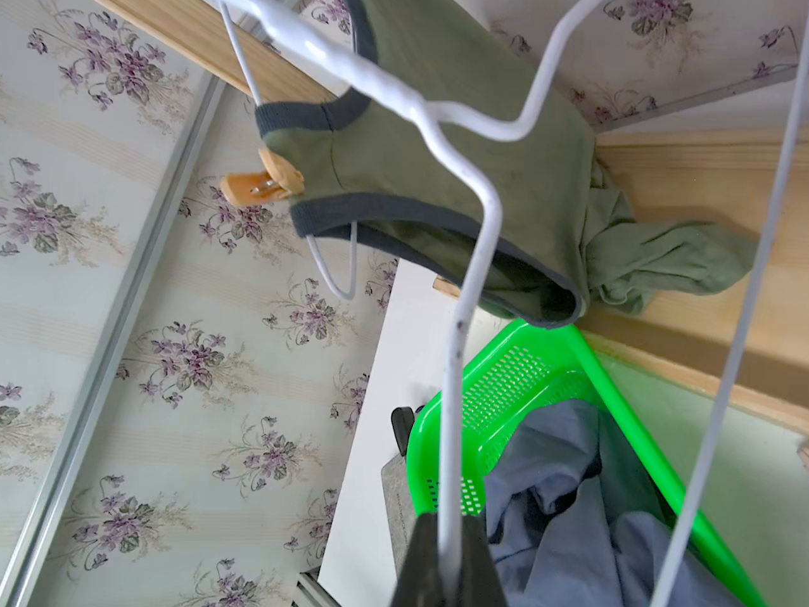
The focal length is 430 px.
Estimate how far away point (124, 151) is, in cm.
58.4
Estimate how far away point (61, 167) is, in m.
0.542
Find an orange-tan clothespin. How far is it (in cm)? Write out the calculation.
Pixel: (267, 185)
Edges: (236, 207), (290, 162)
Apparent size = √((290 - 236)² + (207 - 162)²) = 70 px
Real size ≈ 3.4 cm
Depth = focal length × real size / apparent size = 430 × 3.4 / 70 = 20.9 cm
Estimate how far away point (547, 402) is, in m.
0.518
